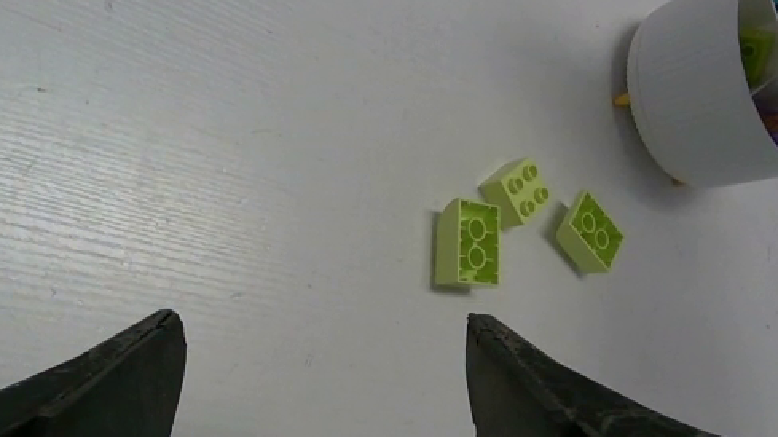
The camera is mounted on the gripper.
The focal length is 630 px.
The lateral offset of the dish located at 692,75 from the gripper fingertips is 23.2 centimeters right.
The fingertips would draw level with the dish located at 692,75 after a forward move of 27.1 centimeters.
